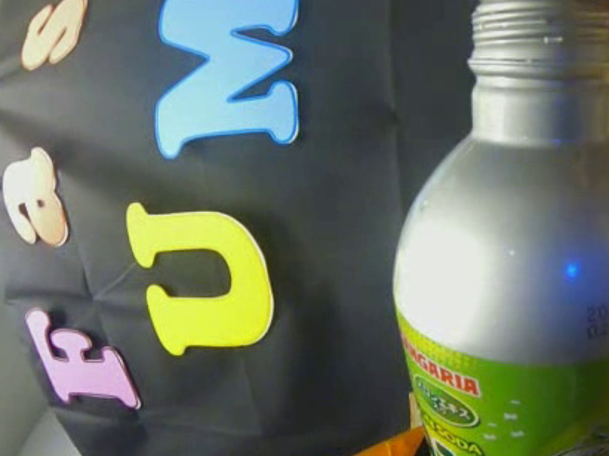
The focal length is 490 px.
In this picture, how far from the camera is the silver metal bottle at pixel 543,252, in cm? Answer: 6.9 cm from the camera.
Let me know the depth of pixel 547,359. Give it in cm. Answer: It's 7.0 cm away.
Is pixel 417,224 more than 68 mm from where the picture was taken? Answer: Yes.
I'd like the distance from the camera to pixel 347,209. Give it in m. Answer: It's about 0.789 m away.
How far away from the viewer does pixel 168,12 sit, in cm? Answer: Depth: 80.7 cm.
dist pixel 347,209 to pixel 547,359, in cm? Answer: My estimate is 72.2 cm.
